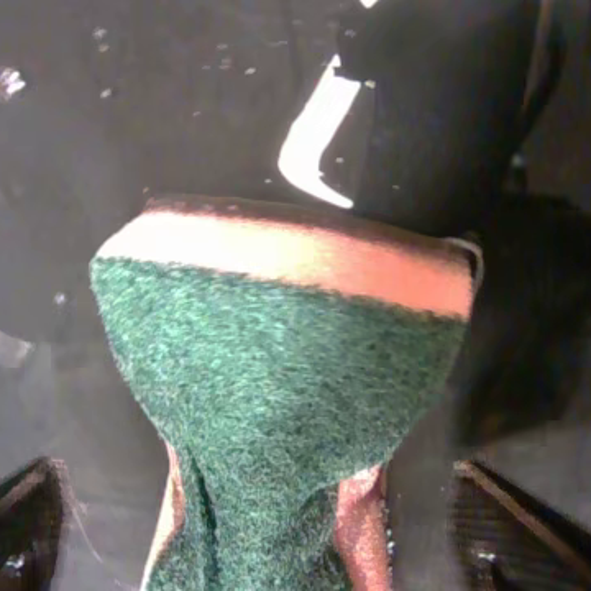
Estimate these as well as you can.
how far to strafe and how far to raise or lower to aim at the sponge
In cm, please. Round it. 0 cm to the right and 4 cm up should do it.
